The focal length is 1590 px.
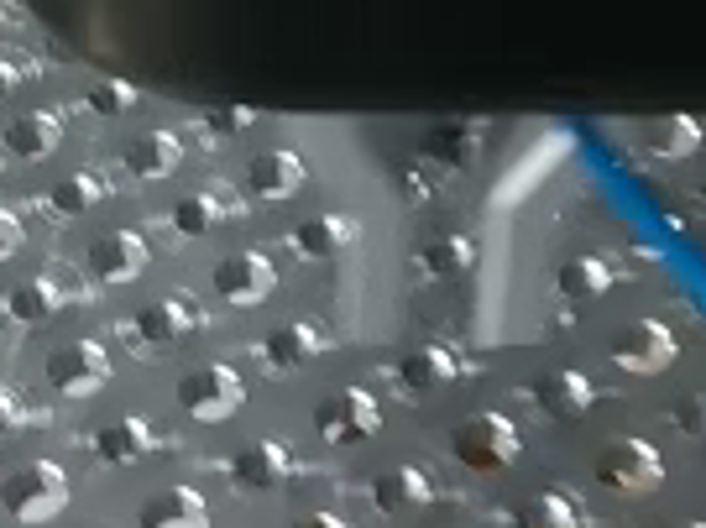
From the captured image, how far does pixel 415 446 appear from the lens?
0.225m

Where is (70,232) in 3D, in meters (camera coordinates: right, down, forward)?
(-0.044, -0.005, 0.244)

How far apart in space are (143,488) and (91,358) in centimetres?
2.3

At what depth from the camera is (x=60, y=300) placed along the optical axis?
238 millimetres

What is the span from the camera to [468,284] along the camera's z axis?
9.40 inches

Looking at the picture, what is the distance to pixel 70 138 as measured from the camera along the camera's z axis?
0.834 ft

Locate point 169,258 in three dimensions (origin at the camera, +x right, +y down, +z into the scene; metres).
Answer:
(-0.028, -0.001, 0.242)

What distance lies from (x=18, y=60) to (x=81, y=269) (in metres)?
0.044

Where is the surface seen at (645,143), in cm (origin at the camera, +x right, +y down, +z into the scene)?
(4.7, -1.9, 25.3)

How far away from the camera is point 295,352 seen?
9.31 inches

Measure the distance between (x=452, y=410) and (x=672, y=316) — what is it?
0.036 metres

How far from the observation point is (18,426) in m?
0.227

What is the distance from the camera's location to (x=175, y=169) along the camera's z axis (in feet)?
0.824

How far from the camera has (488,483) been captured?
0.221m

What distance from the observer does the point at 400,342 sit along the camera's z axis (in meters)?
0.233
